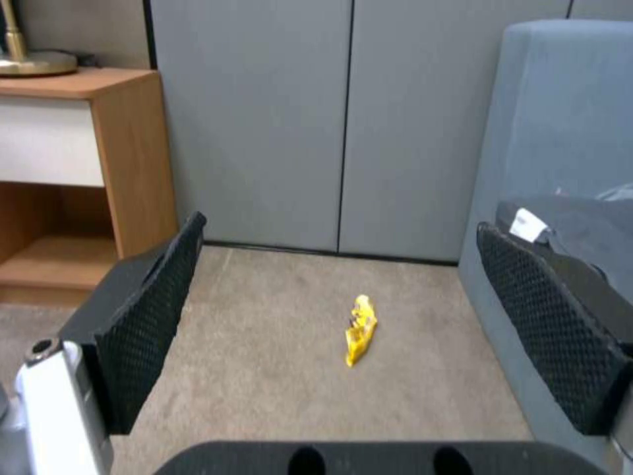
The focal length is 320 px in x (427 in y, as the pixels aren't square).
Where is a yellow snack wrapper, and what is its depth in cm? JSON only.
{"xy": [359, 334], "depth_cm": 77.6}
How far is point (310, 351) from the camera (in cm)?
78.1
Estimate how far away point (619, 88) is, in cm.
71.5
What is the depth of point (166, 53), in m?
0.93
